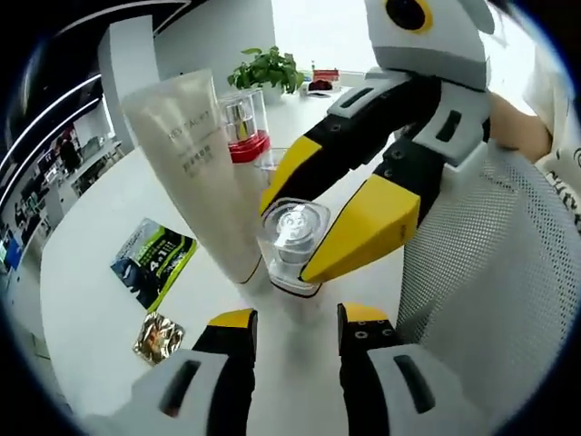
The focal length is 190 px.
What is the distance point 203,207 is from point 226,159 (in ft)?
0.109

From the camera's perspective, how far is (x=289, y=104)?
812 millimetres

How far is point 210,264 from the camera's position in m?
0.208

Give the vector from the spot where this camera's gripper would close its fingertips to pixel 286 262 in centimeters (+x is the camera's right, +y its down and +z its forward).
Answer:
(-0.1, -3.0, -4.0)

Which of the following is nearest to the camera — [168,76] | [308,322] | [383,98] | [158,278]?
[383,98]

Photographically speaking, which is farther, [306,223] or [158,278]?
[158,278]

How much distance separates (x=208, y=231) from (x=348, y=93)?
0.122 meters

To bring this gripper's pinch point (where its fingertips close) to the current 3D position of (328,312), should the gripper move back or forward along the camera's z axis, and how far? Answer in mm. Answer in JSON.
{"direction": "forward", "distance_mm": 36}

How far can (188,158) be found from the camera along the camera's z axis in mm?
80

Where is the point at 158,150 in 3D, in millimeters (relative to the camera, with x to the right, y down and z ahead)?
(-60, -29, 65)

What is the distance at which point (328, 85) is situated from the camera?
1.188 metres

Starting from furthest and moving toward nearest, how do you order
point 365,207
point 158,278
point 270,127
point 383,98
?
point 270,127 > point 158,278 > point 383,98 > point 365,207

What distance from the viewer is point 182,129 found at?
73mm

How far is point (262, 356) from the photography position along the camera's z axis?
13.4 cm

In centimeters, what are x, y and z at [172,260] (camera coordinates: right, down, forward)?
(-16.0, 5.6, 21.1)

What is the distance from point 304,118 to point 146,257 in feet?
1.998

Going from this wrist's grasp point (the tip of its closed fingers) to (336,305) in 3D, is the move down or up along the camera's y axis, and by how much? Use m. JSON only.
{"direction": "down", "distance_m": 0.033}

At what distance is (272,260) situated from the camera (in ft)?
0.289

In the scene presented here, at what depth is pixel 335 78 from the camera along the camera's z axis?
1.248 meters

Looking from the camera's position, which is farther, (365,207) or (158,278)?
(158,278)

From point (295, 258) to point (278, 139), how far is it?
17.43 inches

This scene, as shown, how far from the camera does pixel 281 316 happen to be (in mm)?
161

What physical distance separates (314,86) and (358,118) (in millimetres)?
1428

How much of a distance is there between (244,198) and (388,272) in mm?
162

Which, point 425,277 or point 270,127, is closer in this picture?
point 425,277

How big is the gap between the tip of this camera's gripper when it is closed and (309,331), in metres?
0.059

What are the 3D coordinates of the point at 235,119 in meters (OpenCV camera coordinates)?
(-0.040, -0.066, 0.113)
